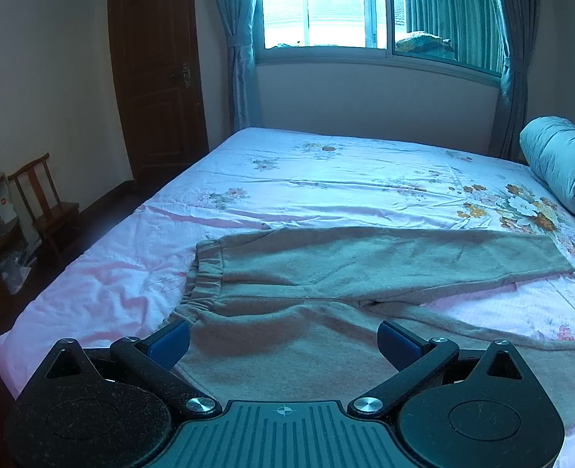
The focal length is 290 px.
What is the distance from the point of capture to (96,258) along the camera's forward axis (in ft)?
1.731

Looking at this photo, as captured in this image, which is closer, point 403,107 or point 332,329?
point 332,329

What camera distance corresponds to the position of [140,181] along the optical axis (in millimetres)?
2211

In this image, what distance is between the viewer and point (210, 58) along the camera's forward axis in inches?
62.59

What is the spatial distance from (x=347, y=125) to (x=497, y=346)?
1723mm

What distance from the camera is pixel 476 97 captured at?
1.343 metres

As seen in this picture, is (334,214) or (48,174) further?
(48,174)

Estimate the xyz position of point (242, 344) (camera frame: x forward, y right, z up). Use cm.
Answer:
(35.0, -5.9, -14.4)

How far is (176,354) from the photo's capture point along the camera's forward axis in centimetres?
11.4

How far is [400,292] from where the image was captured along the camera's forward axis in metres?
0.414

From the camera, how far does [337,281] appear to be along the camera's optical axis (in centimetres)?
45.5

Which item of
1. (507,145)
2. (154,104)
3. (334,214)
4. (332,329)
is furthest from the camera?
(154,104)

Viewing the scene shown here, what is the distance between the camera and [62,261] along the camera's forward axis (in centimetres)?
138.9

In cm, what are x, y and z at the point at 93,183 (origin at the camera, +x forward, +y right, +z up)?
(185.7, -152.6, 42.4)

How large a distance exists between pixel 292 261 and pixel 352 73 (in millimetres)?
1447

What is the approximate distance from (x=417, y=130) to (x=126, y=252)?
5.398 feet

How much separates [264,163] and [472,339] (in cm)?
83.9

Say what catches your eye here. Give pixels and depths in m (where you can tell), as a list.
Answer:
- wooden chair (43, 202): 1.350 m
- window (323, 18)
